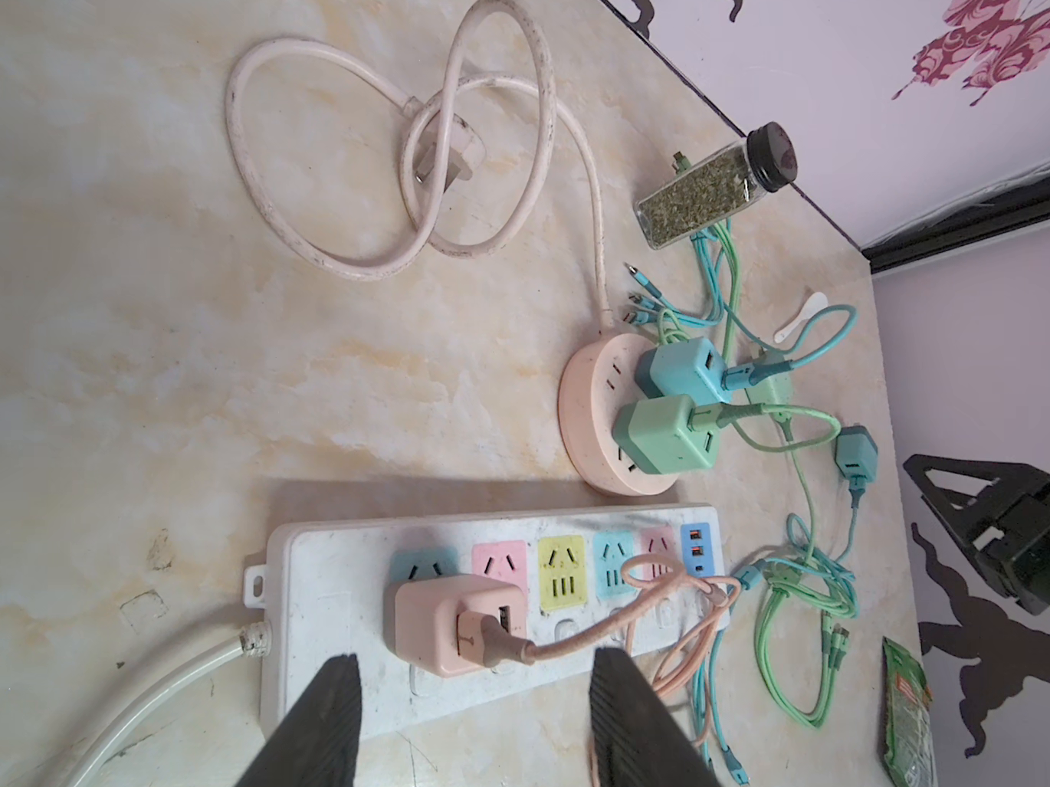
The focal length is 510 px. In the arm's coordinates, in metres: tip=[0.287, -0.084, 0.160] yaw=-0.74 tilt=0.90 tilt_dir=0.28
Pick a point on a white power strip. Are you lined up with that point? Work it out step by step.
White power strip: pixel (333, 556)
Going straight down, the gripper lands at: (285, 613)
Offset right in the picture: about 0.017 m
Offset up in the picture: about 0.018 m
Picture right, in the arm's axes = (cos(yaw), sin(yaw)) = (cos(-0.74), sin(-0.74)) = (0.738, -0.674)
Picture up, in the arm's axes = (-sin(yaw), cos(yaw)) = (0.674, 0.738)
Move = offset right * picture right + offset up * picture up = 0.017 * (0.738, -0.674) + 0.018 * (0.674, 0.738) = (0.025, 0.002) m
New position = tip + move = (0.287, -0.084) + (0.025, 0.002) = (0.312, -0.082) m
Length of the move = sqrt(0.025^2 + 0.002^2) = 0.025 m
Lined up (within 0.02 m)? 0.025 >= 0.02, so no
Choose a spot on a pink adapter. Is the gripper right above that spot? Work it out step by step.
Pink adapter: pixel (448, 622)
Going straight down, the gripper lands at: (285, 613)
Offset right in the picture: about 0.045 m
Offset up in the picture: about -0.001 m
Picture right, in the arm's axes = (cos(yaw), sin(yaw)) = (cos(-0.74), sin(-0.74)) = (0.738, -0.674)
Picture up, in the arm's axes = (-sin(yaw), cos(yaw)) = (0.674, 0.738)
Move = offset right * picture right + offset up * picture up = 0.045 * (0.738, -0.674) + (-0.001) * (0.674, 0.738) = (0.033, -0.031) m
New position = tip + move = (0.287, -0.084) + (0.033, -0.031) = (0.320, -0.115) m
Length of the move = sqrt(0.033^2 + (-0.031)^2) = 0.045 m
Lined up (within 0.02 m)? 0.045 >= 0.02, so no
